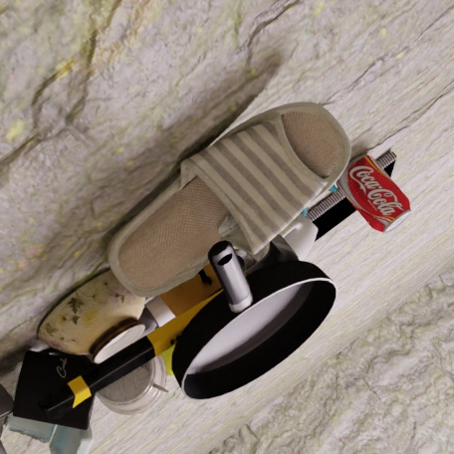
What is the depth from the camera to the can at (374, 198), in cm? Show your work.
Opposite edges: (348, 164), (398, 222)
Actual size across the view ≈ 10.6 cm
Size in the image = √((398 - 348)² + (222 - 164)²) = 77 px
Focal length ≈ 910 px
Depth = focal length × actual size / size in the image = 910 × 10.6 / 77 = 125.3 cm
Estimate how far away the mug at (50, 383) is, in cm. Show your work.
Opposite edges: (16, 386), (93, 401)
Actual size across the view ≈ 9.2 cm
Size in the image = √((93 - 16)² + (401 - 386)²) = 78 px
Depth = focal length × actual size / size in the image = 910 × 9.2 / 78 = 107.3 cm
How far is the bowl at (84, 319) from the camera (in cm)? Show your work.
Opposite edges: (42, 344), (117, 279)
Actual size across the view ≈ 11.5 cm
Size in the image = √((117 - 42)² + (344 - 279)²) = 99 px
Depth = focal length × actual size / size in the image = 910 × 11.5 / 99 = 105.7 cm
